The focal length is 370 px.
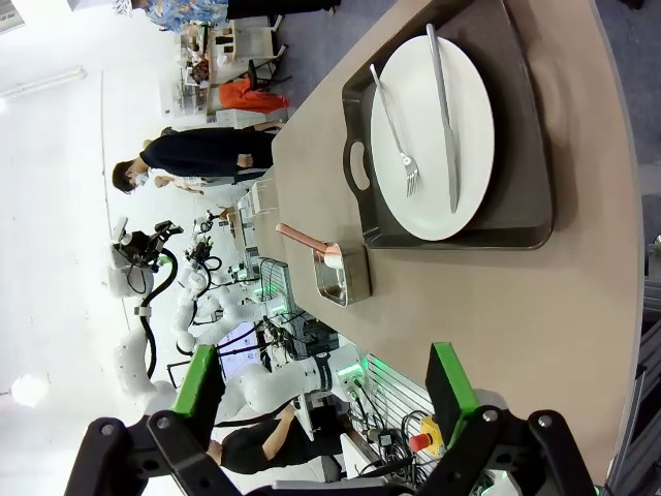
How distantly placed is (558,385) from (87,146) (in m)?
5.434

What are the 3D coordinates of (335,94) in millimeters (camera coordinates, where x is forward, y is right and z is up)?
(726, 7, 329)

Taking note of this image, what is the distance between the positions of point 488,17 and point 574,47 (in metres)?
0.115

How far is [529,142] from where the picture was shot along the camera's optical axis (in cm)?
31.9

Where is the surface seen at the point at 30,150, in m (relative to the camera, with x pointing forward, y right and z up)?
(3.808, -4.145, 1.428)

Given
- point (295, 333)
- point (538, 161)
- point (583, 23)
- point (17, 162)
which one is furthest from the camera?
point (17, 162)

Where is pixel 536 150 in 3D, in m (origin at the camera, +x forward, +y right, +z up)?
(0.313, 0.197, 0.100)

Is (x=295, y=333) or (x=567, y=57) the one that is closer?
(x=567, y=57)

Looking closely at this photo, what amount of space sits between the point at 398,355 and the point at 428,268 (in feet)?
0.684

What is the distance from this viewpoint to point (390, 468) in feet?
2.787

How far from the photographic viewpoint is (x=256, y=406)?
3.468 ft

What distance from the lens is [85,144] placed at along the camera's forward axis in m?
4.126

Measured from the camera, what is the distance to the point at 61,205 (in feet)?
13.122

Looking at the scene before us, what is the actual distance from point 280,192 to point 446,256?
2.914 feet

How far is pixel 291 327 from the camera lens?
2.261 m

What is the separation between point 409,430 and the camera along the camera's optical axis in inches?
37.83

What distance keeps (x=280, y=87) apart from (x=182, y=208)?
2068 millimetres

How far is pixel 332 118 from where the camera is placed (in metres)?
0.761

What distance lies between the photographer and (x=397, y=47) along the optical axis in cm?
46.1

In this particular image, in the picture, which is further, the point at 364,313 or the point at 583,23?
the point at 364,313

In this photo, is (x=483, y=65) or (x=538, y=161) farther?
(x=483, y=65)

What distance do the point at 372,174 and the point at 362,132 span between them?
7.7cm

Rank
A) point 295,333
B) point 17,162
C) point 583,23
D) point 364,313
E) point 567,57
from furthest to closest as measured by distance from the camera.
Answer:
point 17,162 → point 295,333 → point 364,313 → point 567,57 → point 583,23
